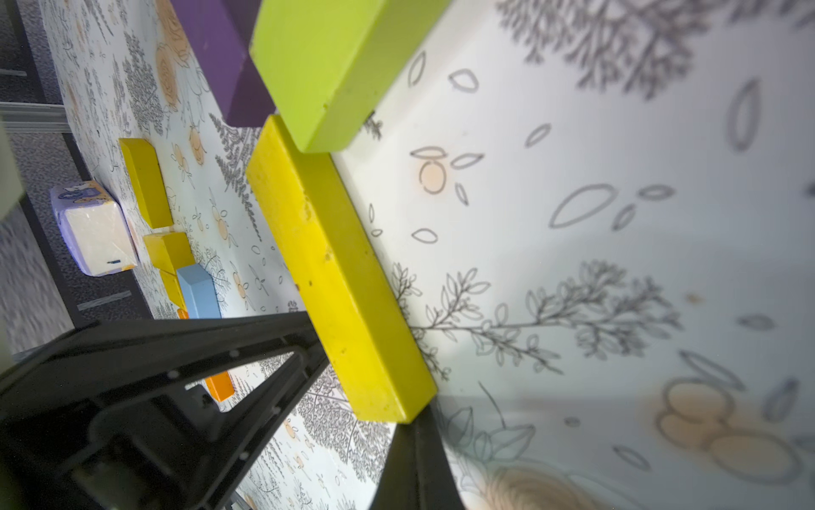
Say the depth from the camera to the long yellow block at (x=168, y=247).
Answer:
21.9 centimetres
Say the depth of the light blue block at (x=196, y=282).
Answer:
20.8 centimetres
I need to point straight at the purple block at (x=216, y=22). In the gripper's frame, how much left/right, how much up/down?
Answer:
5.8 centimetres left, then 10.8 centimetres up
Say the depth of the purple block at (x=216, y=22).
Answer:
8.4 centimetres
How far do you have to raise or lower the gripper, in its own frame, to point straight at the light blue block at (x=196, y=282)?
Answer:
2.0 centimetres down
